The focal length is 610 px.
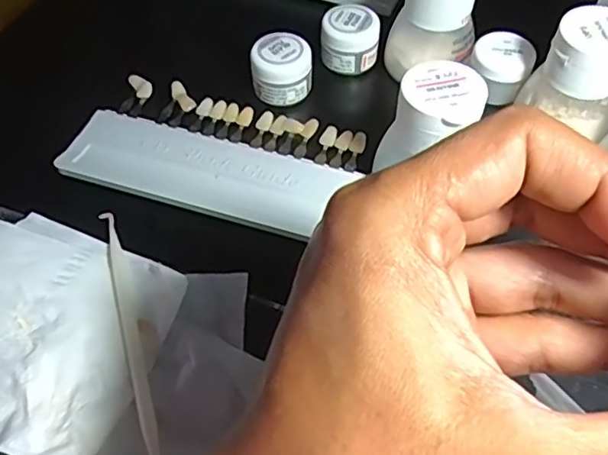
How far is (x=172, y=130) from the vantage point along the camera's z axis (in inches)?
12.95

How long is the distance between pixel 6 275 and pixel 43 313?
27 millimetres

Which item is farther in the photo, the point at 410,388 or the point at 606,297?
the point at 606,297

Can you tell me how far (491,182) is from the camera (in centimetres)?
13.8

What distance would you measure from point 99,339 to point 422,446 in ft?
0.553

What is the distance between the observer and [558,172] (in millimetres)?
140

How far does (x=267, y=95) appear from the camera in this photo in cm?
33.6

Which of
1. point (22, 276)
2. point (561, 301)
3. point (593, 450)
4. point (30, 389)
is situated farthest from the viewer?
point (22, 276)

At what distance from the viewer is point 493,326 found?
6.76 inches

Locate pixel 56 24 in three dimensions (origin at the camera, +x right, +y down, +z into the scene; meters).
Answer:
(-0.168, -0.138, 0.416)

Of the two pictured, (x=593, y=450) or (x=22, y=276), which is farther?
(x=22, y=276)

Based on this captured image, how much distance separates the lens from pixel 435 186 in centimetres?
13.6

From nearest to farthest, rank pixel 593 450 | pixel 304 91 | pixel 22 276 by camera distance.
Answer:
pixel 593 450 < pixel 22 276 < pixel 304 91

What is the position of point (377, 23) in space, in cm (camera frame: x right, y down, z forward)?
(4.2, -11.6, 34.6)

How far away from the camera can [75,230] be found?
0.287m

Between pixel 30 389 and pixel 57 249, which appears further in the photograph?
pixel 57 249

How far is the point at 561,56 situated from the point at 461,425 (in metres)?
0.226

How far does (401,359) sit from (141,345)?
15.3 centimetres

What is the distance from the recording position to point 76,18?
0.427 meters

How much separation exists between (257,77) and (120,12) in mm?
174

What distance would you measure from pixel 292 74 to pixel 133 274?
13.8cm

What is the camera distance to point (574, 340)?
0.164 meters

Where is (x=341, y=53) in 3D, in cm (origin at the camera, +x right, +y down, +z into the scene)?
(2.1, -9.9, 34.5)
